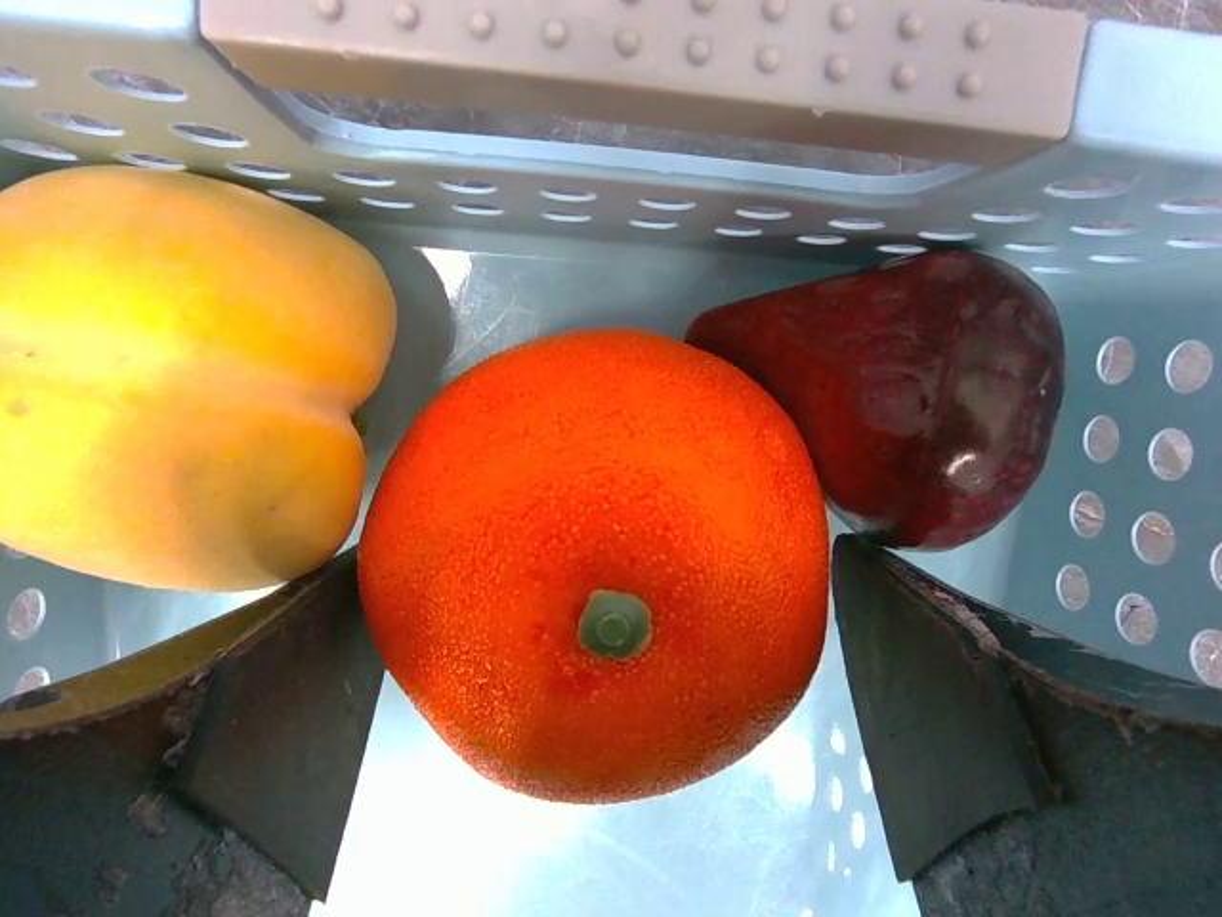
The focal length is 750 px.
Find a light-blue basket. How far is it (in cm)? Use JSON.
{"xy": [632, 174], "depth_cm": 9.8}
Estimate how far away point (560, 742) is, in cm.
10.2
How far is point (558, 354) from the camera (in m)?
0.111
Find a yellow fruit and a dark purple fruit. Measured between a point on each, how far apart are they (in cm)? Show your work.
Yellow fruit: at (174, 375), depth ~ 9.1 cm
Dark purple fruit: at (898, 411), depth ~ 11.1 cm
Offset in the image plane ~ 9.6 cm
Depth offset = 11.1 - 9.1 = 2.0 cm
Total distance = sqrt(offset in the image plane**2 + depth offset**2) = sqrt(9.6**2 + 2.0**2) = 9.8 cm
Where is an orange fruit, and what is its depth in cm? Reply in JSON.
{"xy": [592, 554], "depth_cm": 9.8}
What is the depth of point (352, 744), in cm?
12.1
